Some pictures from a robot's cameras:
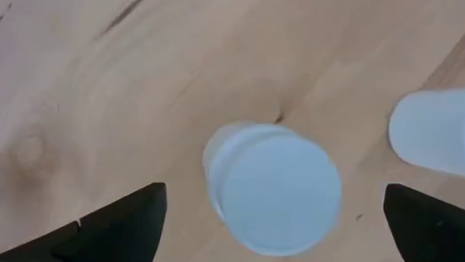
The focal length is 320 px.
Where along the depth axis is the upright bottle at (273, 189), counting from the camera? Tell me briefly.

0.086 metres, roughly.

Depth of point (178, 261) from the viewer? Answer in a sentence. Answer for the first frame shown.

It's about 0.155 metres away.

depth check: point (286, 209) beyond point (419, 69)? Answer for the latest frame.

No

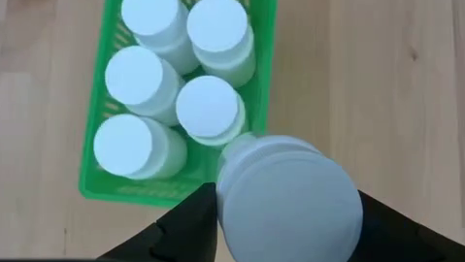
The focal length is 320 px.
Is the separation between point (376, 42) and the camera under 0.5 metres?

Yes

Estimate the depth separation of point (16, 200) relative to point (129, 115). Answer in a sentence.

The gap is 0.076 metres.

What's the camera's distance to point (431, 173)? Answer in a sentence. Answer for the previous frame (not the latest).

I'd say 0.174 metres.

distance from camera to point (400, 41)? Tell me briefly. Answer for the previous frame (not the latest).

Roughly 0.167 metres.

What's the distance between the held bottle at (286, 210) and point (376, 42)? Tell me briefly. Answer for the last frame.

Close to 0.217 metres.

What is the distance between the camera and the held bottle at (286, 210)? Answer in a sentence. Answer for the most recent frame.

The depth is 0.077 metres.

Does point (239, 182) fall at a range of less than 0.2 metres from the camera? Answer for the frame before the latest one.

Yes

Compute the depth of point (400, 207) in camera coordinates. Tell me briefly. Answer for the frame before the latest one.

Roughly 0.094 metres from the viewpoint.

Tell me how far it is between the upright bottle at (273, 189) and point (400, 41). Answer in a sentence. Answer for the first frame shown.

They're about 0.129 metres apart.

